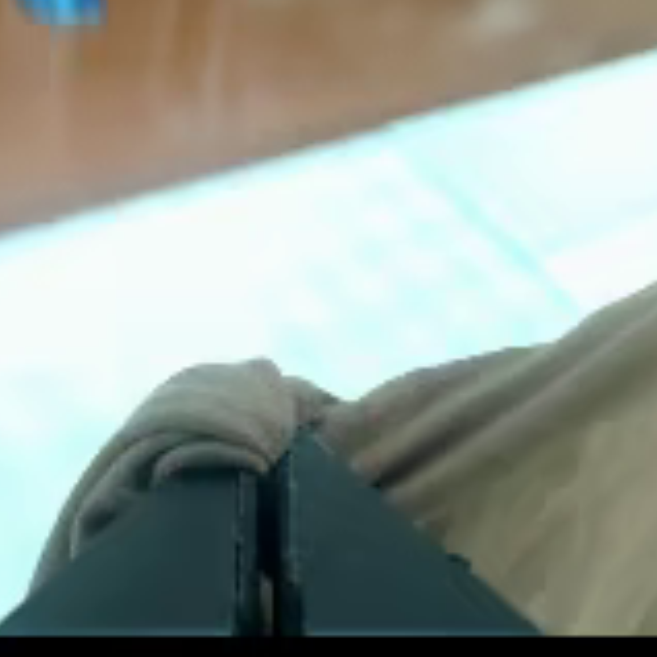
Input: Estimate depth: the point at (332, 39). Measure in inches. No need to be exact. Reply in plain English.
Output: Looking through the camera, the point at (332, 39) is about 50 in away.
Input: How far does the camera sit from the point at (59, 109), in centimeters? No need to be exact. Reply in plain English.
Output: Measured from the camera, the point at (59, 109) is 103 cm away.
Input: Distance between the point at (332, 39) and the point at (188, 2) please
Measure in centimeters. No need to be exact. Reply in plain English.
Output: The point at (332, 39) and the point at (188, 2) sit about 19 cm from each other.
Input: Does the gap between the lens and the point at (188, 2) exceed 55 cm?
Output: yes
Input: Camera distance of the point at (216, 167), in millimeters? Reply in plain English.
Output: Measured from the camera, the point at (216, 167) is 1046 mm away.
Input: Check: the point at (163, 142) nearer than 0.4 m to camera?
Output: no
